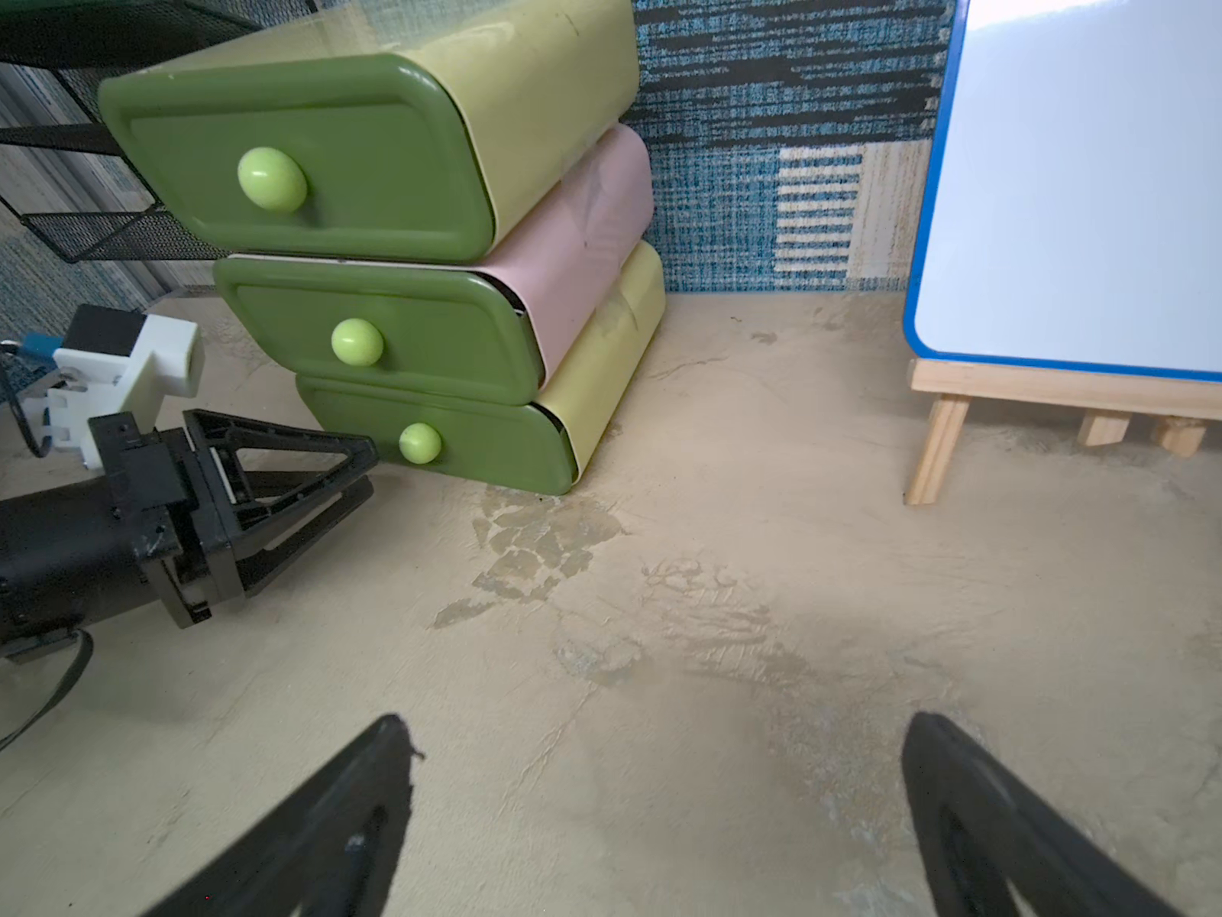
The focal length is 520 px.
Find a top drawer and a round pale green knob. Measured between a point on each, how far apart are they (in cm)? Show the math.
Top drawer: pixel (396, 125), depth ≈ 20.5 cm
Round pale green knob: pixel (274, 183), depth ≈ 22.5 cm
Gap across the image ≈ 6.5 cm
Depth gap = 22.5 - 20.5 = 2.0 cm
Total distance = √(gap across the image² + depth gap²) = √(6.5² + 2.0²) = 6.8 cm
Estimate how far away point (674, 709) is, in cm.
24.6
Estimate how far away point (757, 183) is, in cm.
47.0
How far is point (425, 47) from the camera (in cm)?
19.9
